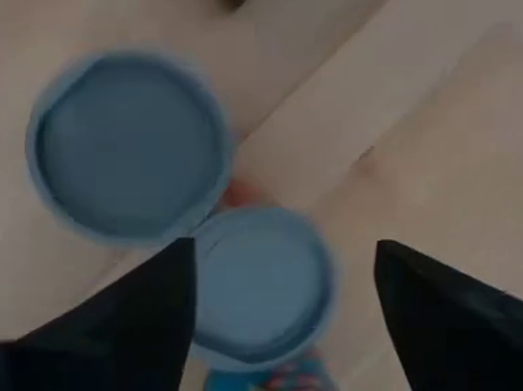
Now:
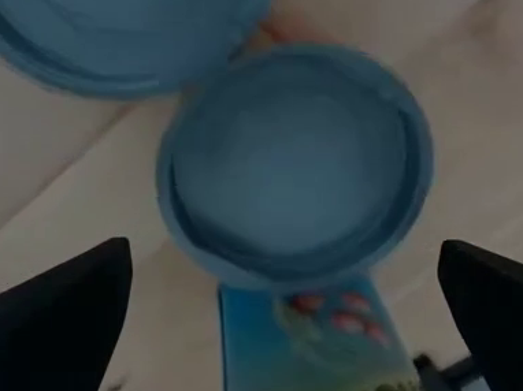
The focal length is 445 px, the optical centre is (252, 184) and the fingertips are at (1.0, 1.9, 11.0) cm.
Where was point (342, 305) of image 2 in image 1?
[299, 383]
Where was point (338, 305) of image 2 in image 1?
[296, 384]
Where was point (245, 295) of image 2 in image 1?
[229, 379]
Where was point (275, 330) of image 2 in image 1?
out of view
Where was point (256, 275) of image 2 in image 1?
[236, 360]
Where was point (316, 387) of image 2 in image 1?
out of view
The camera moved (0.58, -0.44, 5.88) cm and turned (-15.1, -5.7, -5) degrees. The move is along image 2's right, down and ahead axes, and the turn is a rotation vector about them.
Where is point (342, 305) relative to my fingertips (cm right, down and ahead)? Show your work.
Match in image 1: (299, 383)
Lens distortion: small
With the camera's turn undone = (299, 383) rotated by (15.1, 5.7, 5) degrees = (328, 261)
Shift in y = 261 - 305 = -44 px
Pixels from centre = 261 - 184 = 77 px
Depth = (focal length * move down - pixels from centre * move ahead) / shift = (445 * (-0.44) - 77 * 5.88) / (-44) = (-195.8 - 452.76) / (-44) = -648.56 / (-44) = 14.7 cm
Right of the camera = (x - centre x) * depth / focal length = (342 - 252) * 14.7 / 445 = 3.0 cm
Down from the camera = (y - centre y) * depth / focal length = (305 - 184) * 14.7 / 445 = 4.0 cm
From the fingertips = (right, down, depth) - fingertips = (3.0, 4.0, 14.7) - (1.0, 1.9, 11.0) = (2.0, 2.1, 3.7) cm
Between the fingers? no
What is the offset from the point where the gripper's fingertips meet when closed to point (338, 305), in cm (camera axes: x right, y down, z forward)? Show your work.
Match in image 1: (296, 384)
Lens distortion: small
With the camera's turn undone = (296, 384) rotated by (15.1, 5.7, 5) degrees = (325, 262)
Shift in y = 262 - 305 = -43 px
Pixels from centre = 262 - 184 = 78 px
Depth = (focal length * move down - pixels from centre * move ahead) / shift = (445 * (-0.44) - 78 * 5.88) / (-43) = (-195.8 - 458.64) / (-43) = -654.44 / (-43) = 15.2 cm
Right of the camera = (x - centre x) * depth / focal length = (338 - 252) * 15.2 / 445 = 2.9 cm
Down from the camera = (y - centre y) * depth / focal length = (305 - 184) * 15.2 / 445 = 4.1 cm
From the fingertips = (right, down, depth) - fingertips = (2.9, 4.1, 15.2) - (1.0, 1.9, 11.0) = (1.9, 2.2, 4.2) cm
Between the fingers? no
